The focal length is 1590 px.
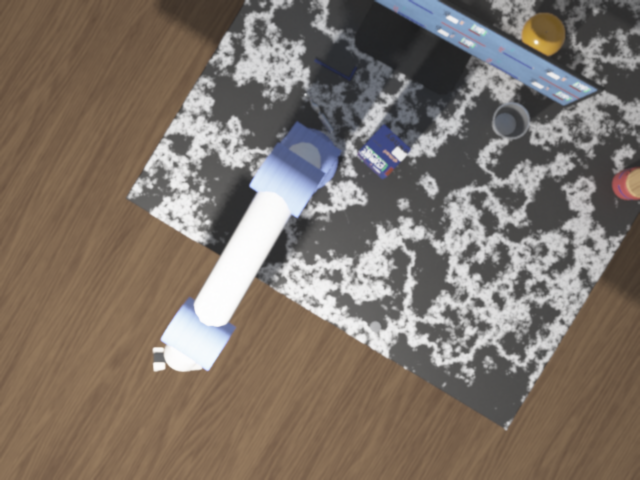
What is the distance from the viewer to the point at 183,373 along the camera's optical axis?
3.86 meters

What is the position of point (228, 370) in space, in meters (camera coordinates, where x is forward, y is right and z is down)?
(3.860, -0.222, 0.316)

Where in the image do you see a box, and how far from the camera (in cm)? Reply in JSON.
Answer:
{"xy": [383, 151], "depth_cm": 291.5}

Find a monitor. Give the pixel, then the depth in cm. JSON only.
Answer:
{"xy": [449, 61], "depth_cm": 312.0}

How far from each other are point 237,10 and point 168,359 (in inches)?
47.23

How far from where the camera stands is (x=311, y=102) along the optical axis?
311.9 centimetres

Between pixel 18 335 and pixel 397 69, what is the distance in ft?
4.21

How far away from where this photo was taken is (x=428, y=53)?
311.9 cm

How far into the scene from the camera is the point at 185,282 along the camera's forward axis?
12.654ft

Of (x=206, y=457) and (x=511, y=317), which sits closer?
(x=511, y=317)

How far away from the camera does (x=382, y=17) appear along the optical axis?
3118 mm

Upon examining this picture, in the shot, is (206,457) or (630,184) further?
(206,457)

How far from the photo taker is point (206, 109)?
313.1cm

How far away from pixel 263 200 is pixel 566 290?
70.4 cm

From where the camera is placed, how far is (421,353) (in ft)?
10.30

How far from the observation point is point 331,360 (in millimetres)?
3860

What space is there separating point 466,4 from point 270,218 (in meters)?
0.66

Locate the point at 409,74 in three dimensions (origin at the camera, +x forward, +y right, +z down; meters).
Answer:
(3.120, 0.175, -0.324)

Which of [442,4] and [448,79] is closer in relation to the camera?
[442,4]
